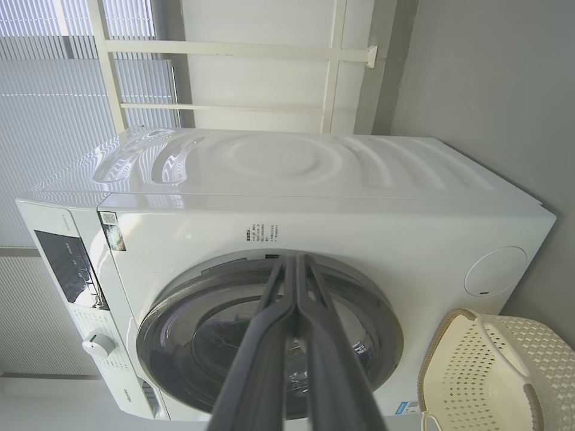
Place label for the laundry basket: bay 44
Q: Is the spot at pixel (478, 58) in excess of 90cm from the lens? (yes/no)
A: No.
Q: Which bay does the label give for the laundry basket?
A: Bay 44
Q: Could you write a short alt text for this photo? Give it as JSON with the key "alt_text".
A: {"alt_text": "A sideways view of a white front-loading washing machine with a cream basket beside it and dark gripper fingers in front."}
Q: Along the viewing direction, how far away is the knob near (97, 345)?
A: Around 49.0cm.
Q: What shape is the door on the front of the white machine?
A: Round
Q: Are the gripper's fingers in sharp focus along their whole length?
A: No, they look blurry, especially towards the bottom edge of the photo.
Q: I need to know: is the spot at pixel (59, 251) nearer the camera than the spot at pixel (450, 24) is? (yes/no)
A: Yes.
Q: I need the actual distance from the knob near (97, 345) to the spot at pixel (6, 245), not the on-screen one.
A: Around 146.0cm.
